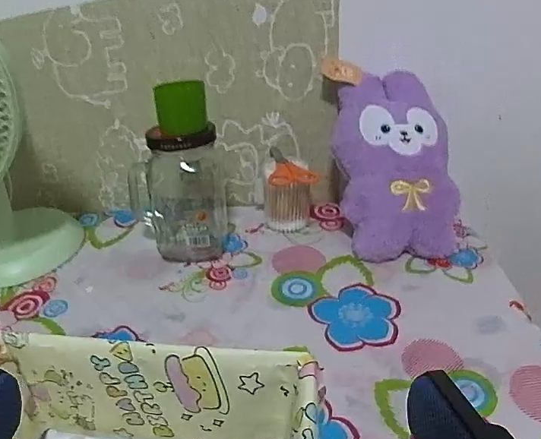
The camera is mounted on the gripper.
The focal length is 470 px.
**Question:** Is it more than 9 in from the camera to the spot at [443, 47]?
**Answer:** yes

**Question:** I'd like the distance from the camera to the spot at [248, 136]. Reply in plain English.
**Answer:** 23.1 in, roughly.

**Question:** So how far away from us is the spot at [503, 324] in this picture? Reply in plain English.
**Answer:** The camera is 15.4 in from the spot at [503, 324].

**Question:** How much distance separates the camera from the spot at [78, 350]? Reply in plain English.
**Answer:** Roughly 9.5 in from the viewpoint.

